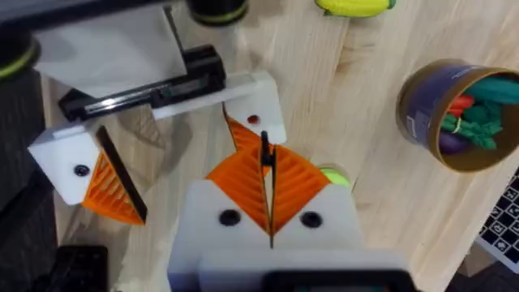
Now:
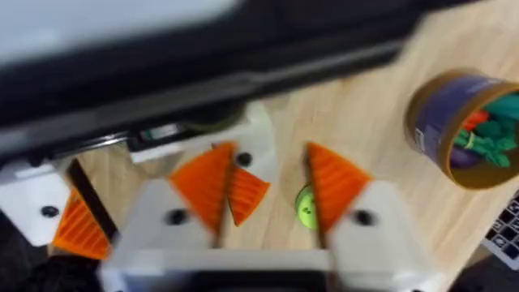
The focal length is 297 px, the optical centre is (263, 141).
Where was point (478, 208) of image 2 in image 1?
[473, 198]
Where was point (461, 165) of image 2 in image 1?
[451, 150]
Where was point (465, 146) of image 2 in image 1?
[454, 130]
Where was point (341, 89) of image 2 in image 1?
[335, 80]
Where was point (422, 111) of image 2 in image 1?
[412, 99]
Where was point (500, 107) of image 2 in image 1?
[484, 91]
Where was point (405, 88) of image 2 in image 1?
[395, 78]
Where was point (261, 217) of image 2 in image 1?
hidden
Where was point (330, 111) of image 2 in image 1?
[325, 101]
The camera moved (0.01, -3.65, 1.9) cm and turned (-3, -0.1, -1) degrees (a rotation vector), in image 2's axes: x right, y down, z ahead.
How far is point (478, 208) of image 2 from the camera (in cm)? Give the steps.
In image 1: (473, 198)
Lens distortion: small
Without the rotation = (473, 198) rotated by (3, 0.1, 1) degrees = (471, 186)
Parallax in y = 186 - 208 = -22 px
Pixels from centre = 186 - 141 = 45 px
Depth = (focal length * move down - pixels from centre * move ahead) / parallax = (297 * (-3.65) - 45 * 1.9) / (-22) = (-1084.05 - 85.5) / (-22) = -1169.55 / (-22) = 53.2 cm
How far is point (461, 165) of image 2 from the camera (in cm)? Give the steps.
In image 1: (451, 150)
Lens distortion: small
Without the rotation = (451, 150) rotated by (3, 0.1, 1) degrees = (452, 138)
Parallax in y = 138 - 165 = -27 px
Pixels from centre = 138 - 141 = -3 px
Depth = (focal length * move down - pixels from centre * move ahead) / parallax = (297 * (-3.65) - (-3) * 1.9) / (-27) = (-1084.05 - (-5.7)) / (-27) = -1078.35 / (-27) = 39.9 cm
